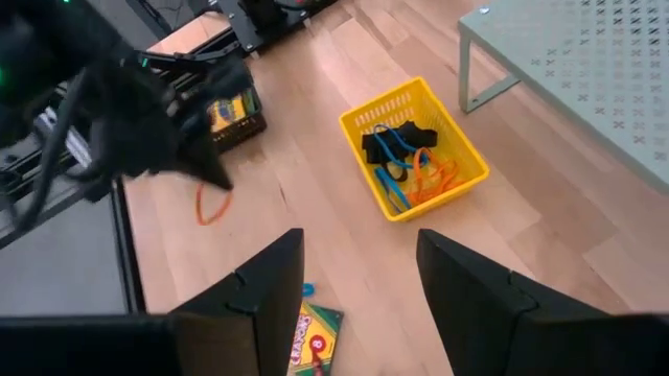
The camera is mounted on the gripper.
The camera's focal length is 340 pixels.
the spot at <352, 90> behind the spot at <451, 318> (depth) - 419 mm
camera depth of the spot at <138, 163> - 235 mm
range to the spot at <269, 224> - 447 mm
the spot at <563, 24> range from camera - 294 mm
camera range to the spot at <43, 103> - 218 mm
the spot at <109, 101> depth - 248 mm
